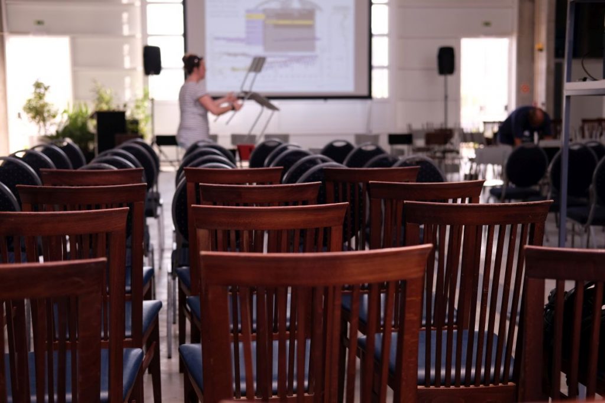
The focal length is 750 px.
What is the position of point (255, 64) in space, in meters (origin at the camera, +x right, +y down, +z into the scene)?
(-0.53, -1.54, 8.43)

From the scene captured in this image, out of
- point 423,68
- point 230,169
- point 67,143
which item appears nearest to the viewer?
point 230,169

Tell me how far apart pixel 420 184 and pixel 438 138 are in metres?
10.6

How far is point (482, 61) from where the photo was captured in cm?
1761

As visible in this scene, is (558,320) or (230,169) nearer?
(558,320)

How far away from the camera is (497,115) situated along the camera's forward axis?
688 inches

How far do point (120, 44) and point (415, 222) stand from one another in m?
14.4

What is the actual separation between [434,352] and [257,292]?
942 millimetres

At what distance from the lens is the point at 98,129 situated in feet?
32.6

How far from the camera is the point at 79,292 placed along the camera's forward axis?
1282mm

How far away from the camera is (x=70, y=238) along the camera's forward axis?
2031 millimetres

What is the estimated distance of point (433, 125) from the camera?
16297 mm

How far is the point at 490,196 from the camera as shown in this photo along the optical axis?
7609 mm

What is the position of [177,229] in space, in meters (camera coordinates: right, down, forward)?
(-0.59, 0.13, 3.53)

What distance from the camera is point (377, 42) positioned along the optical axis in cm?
1602

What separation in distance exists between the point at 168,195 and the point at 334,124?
6301 millimetres

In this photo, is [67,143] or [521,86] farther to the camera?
[521,86]

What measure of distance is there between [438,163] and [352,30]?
3090mm

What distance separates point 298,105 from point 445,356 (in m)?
13.9

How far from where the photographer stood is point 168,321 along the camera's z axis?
375 centimetres

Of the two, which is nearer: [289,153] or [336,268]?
[336,268]

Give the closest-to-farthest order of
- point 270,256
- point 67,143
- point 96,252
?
point 270,256 < point 96,252 < point 67,143

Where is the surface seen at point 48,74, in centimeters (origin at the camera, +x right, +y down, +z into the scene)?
(-539, -271, 1599)
